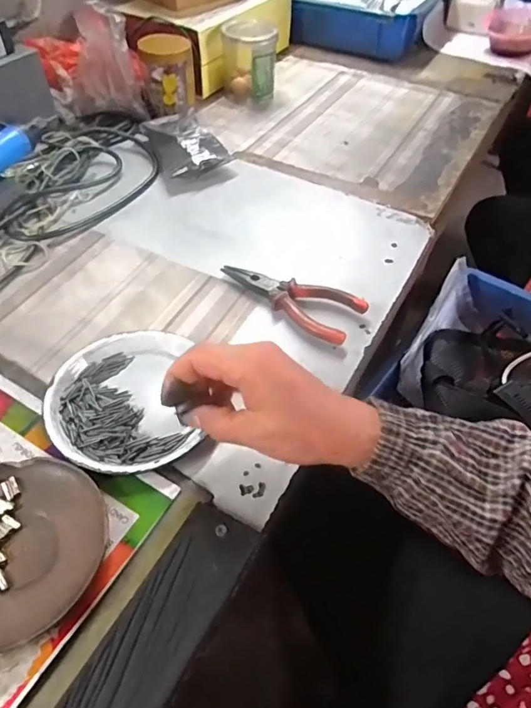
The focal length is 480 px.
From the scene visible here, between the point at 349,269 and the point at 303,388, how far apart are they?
0.852 feet

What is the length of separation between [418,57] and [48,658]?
1.058 metres

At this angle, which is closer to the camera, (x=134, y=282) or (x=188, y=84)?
(x=134, y=282)

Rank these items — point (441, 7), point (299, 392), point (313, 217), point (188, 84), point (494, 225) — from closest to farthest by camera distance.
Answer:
point (299, 392) < point (313, 217) < point (188, 84) < point (441, 7) < point (494, 225)

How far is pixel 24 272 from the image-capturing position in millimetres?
488

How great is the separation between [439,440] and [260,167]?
46.5cm

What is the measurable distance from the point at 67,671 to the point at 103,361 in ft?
0.738

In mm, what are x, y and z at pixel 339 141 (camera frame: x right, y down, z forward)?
(107, -307, 699)

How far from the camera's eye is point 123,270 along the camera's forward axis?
0.491 m

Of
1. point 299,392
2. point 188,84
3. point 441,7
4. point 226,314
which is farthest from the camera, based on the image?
point 441,7

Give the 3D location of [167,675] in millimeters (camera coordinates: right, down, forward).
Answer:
(-54, 178, 267)

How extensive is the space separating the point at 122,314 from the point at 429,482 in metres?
0.308

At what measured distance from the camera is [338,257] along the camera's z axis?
20.87 inches

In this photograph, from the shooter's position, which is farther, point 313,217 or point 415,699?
point 313,217

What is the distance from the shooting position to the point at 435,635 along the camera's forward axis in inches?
18.59

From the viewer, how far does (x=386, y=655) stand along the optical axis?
1.582 feet

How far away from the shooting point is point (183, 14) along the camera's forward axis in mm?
736

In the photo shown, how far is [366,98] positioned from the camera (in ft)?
2.634

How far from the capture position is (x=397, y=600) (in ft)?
1.617

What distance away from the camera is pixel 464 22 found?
3.449ft

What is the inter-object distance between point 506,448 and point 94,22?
27.55 inches

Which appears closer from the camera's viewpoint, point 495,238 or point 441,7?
point 441,7

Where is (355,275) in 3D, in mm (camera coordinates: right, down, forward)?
(96, -82, 510)
